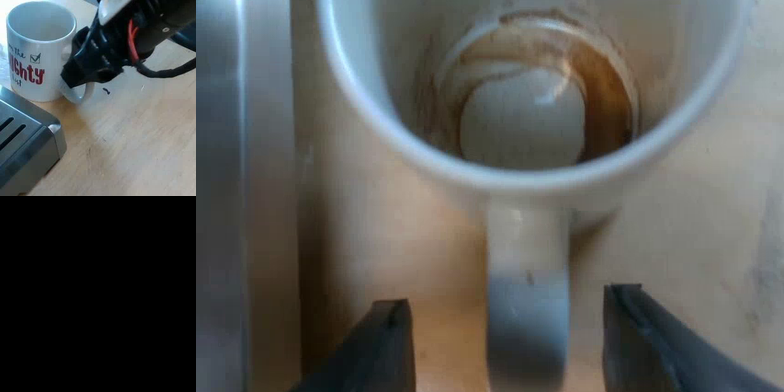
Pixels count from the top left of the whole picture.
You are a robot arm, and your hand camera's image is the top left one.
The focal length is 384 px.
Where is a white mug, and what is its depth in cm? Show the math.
Pixel: (37, 47)
Endpoints: (46, 1), (53, 99)
Apparent size = √((53 − 46)² + (99 − 1)²) = 98 px
True size ≈ 11.8 cm
Distance from the camera = focal length × true size ÷ apparent size = 384 × 11.8 ÷ 98 = 46.2 cm
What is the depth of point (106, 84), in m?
0.528
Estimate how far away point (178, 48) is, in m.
0.597
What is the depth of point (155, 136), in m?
0.480
